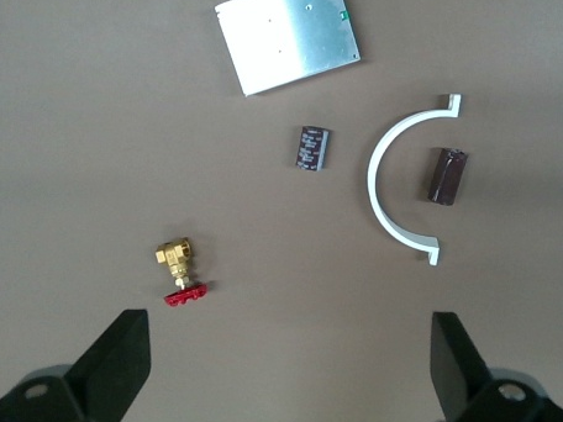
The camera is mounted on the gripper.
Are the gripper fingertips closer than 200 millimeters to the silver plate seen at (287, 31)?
Nope
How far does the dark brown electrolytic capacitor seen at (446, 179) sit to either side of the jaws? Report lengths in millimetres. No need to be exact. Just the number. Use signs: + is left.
-151
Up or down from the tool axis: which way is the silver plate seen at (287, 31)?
up
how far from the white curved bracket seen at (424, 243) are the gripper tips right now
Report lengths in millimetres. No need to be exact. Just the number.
415
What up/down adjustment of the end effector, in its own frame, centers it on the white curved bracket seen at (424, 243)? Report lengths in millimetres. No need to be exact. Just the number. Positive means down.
73
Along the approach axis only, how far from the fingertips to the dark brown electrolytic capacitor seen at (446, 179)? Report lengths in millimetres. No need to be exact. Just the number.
374
